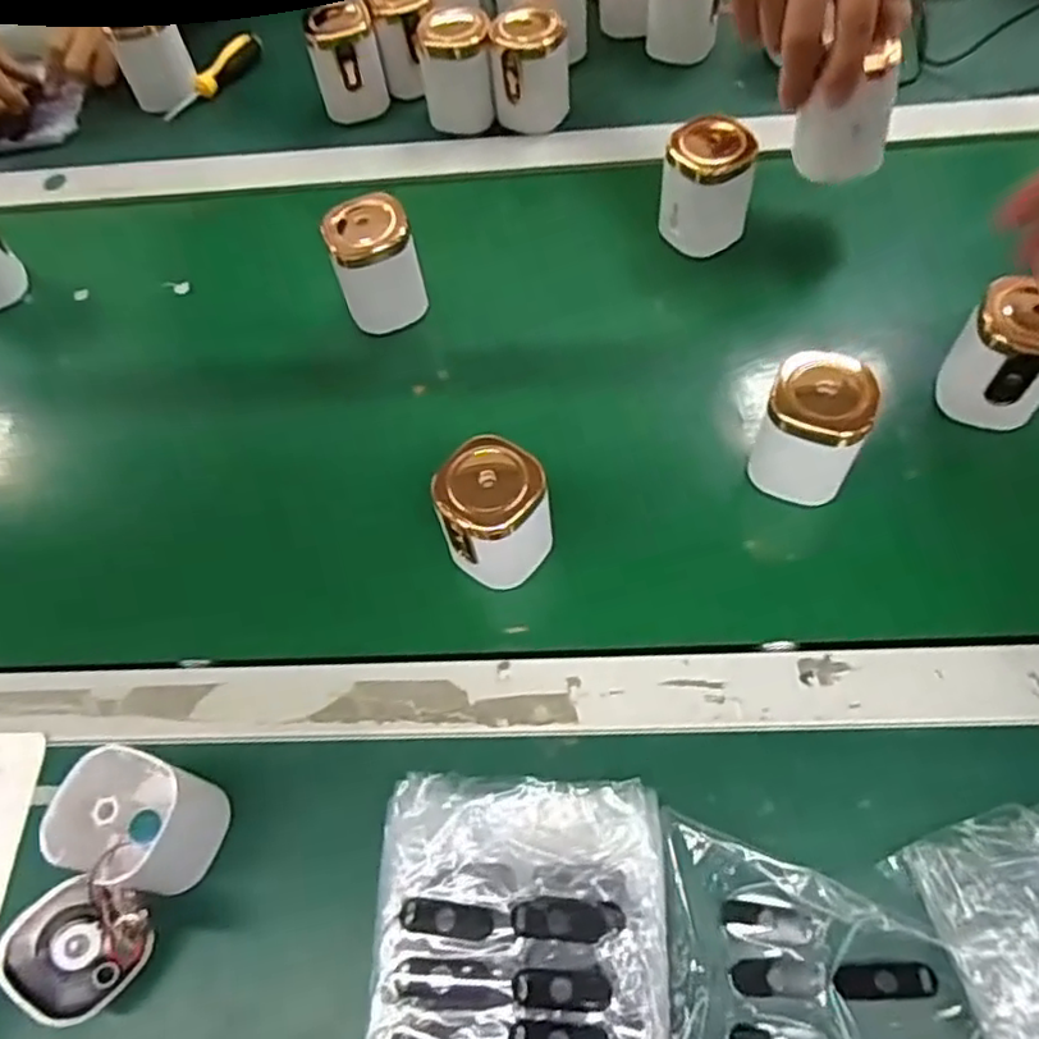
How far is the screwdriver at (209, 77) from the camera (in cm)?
70.7
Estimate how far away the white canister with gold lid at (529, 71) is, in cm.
63.4
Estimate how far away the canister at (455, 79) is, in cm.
63.7
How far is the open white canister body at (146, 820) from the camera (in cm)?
37.4
